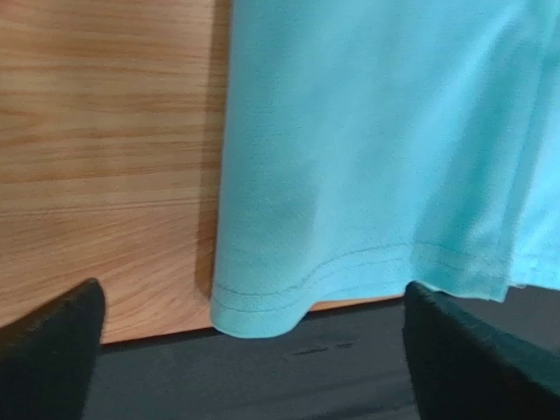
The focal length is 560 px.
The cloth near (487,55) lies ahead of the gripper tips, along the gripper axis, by 8.3 centimeters.
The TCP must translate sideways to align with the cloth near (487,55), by 7.9 centimeters right.
